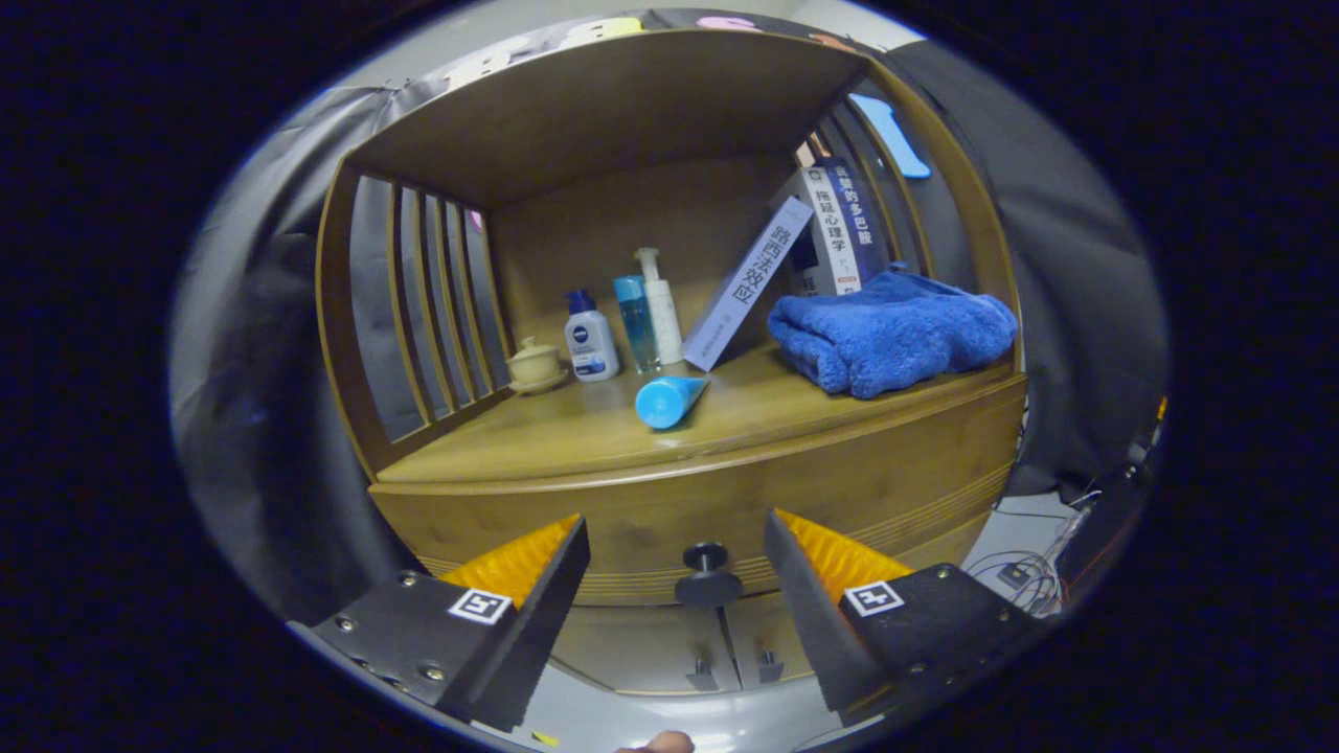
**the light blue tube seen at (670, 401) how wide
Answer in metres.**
0.032 metres

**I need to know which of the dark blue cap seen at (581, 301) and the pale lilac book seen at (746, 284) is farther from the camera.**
the dark blue cap

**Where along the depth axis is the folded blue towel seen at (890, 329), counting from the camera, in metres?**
0.176 metres

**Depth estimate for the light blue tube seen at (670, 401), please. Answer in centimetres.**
20.8 centimetres

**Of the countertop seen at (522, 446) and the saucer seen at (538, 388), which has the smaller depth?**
the countertop

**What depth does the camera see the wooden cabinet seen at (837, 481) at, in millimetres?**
179 millimetres

